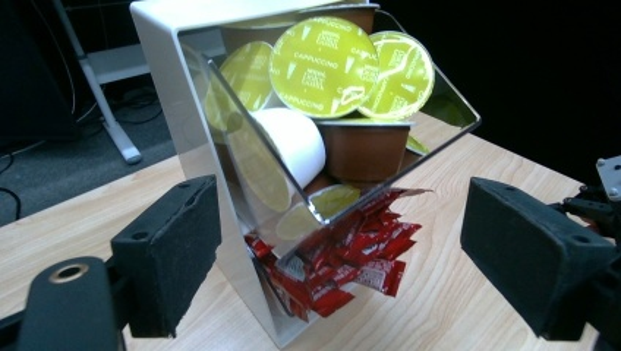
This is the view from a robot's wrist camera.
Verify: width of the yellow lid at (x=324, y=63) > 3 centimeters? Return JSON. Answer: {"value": true}
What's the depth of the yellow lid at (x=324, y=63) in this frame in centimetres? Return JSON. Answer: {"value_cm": 15}
